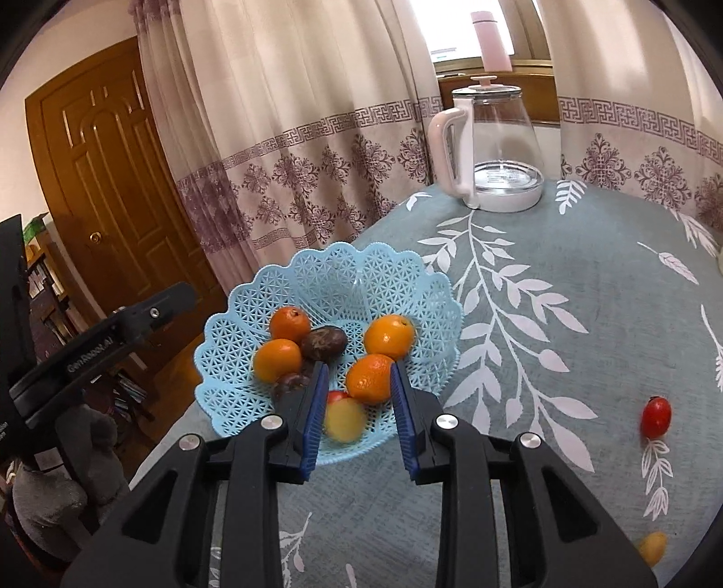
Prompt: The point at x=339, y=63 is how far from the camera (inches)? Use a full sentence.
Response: The point at x=339, y=63 has a depth from the camera of 19.8 in.

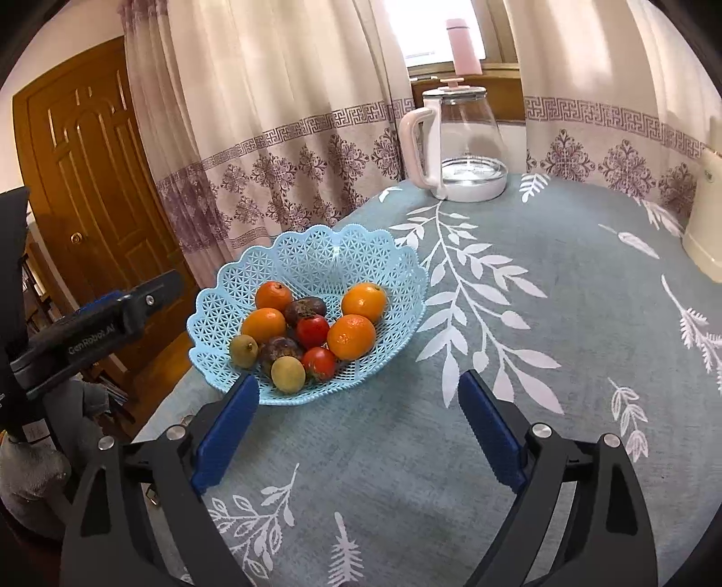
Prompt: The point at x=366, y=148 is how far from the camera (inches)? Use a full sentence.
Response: The point at x=366, y=148 has a depth from the camera of 25.0 in.

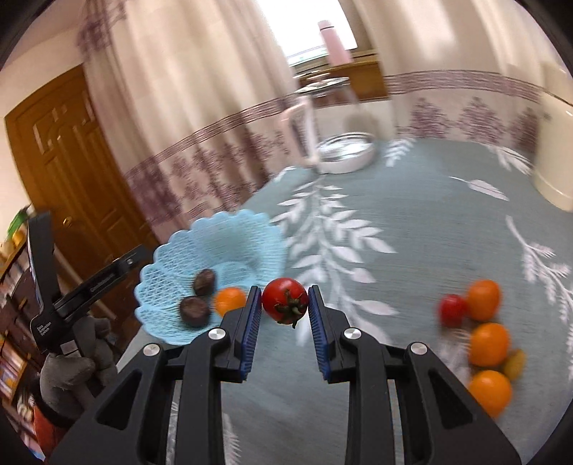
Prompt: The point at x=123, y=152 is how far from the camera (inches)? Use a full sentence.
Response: The point at x=123, y=152 has a depth from the camera of 43.2 in.

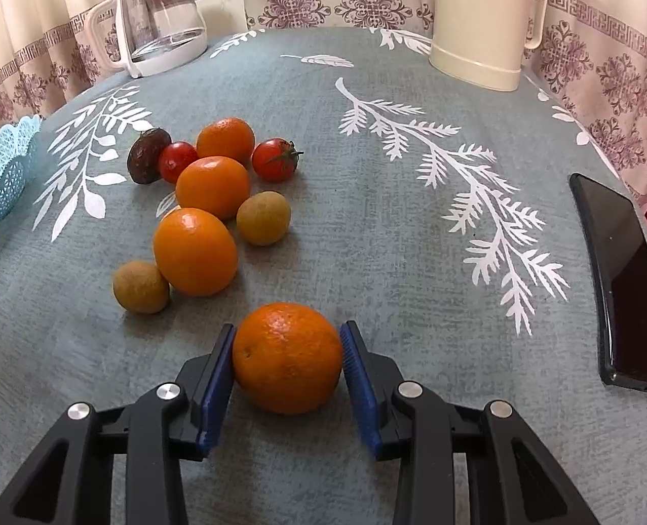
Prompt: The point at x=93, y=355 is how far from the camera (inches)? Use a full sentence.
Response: The point at x=93, y=355 has a depth from the camera of 4.5 in.

